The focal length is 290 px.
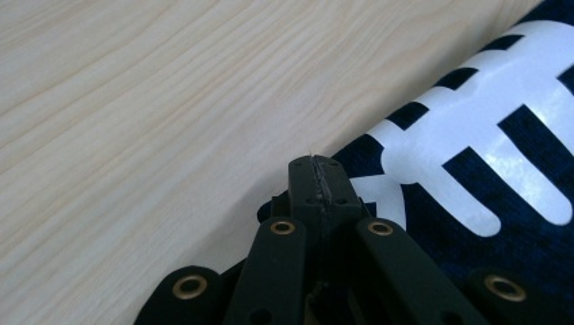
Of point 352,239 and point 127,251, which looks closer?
point 352,239

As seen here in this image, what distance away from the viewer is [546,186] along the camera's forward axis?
0.352ft

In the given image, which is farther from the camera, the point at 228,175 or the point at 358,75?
the point at 358,75

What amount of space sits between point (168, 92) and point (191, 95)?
11 mm

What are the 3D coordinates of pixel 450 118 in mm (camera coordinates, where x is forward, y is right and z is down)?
(131, 73, -20)

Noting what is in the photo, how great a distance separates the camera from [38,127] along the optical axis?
4.91 inches

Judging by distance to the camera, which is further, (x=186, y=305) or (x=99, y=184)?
(x=99, y=184)

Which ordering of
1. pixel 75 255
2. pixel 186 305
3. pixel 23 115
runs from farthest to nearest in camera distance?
pixel 23 115 > pixel 75 255 > pixel 186 305

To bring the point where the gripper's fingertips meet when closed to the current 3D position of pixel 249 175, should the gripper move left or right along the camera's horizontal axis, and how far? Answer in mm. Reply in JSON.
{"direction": "left", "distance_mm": 25}

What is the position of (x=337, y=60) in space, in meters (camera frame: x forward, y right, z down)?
(0.154, 0.027, -0.054)

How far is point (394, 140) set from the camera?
0.112 meters

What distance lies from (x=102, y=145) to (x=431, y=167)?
13.3 cm

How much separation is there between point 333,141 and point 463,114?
0.060 m

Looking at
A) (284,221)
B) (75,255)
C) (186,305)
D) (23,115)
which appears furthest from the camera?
(23,115)

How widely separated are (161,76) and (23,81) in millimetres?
61

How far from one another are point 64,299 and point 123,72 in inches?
3.90

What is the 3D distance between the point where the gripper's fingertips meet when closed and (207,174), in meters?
0.043

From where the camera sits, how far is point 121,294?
0.330 feet

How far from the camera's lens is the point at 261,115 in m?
0.136

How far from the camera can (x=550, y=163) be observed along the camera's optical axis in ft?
0.359

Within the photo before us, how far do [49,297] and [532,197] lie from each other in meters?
0.173

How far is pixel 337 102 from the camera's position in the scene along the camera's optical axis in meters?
0.143

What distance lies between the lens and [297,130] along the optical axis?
134 mm

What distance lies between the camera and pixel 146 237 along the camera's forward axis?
10.9cm

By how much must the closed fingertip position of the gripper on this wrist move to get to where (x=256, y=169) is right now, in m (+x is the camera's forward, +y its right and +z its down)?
(0.011, -0.022, -0.004)

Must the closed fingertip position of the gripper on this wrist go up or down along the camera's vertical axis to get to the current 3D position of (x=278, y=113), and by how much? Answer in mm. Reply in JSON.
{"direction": "up", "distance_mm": 31}

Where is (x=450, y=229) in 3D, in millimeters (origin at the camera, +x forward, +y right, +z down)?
(100, 56, 23)
